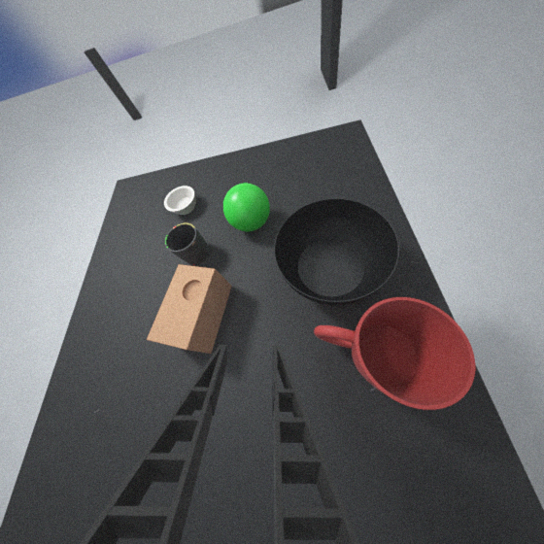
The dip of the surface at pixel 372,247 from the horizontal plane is 59°.
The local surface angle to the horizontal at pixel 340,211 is 76°.
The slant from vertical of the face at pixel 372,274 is 34°.
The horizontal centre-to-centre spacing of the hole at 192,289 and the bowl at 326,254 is 16 cm.
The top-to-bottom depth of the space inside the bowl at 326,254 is 5 cm.
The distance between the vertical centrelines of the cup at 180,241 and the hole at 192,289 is 9 cm.
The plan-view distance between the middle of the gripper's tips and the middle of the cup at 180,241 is 21 cm.
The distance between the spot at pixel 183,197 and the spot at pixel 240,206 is 17 cm.
